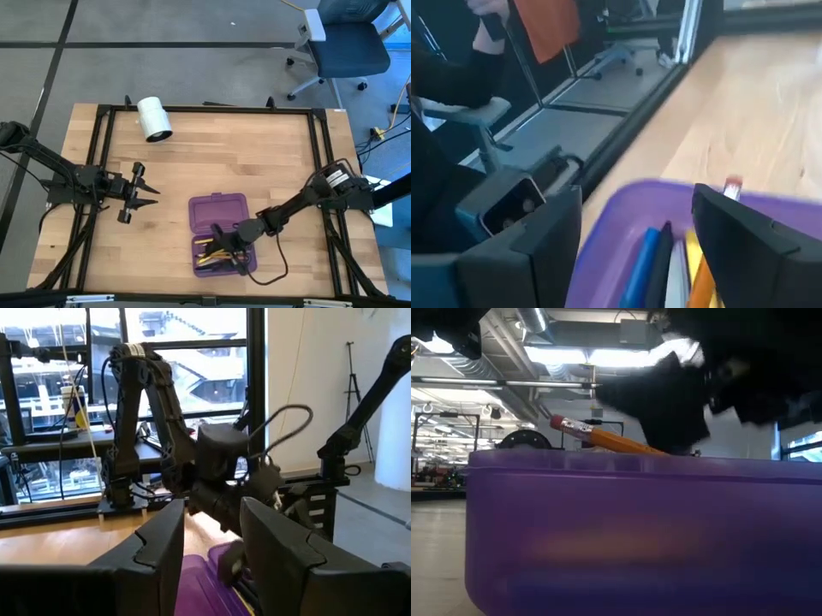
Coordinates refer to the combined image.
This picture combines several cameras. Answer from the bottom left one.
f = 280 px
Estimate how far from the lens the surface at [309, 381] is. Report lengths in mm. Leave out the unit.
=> 2784
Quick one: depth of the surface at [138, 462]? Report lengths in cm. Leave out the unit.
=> 66.7
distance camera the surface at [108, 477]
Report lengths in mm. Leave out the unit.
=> 670
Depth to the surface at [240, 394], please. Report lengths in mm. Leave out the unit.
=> 3509
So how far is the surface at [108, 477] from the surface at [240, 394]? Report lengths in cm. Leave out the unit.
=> 304.8
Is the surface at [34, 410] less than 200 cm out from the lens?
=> No
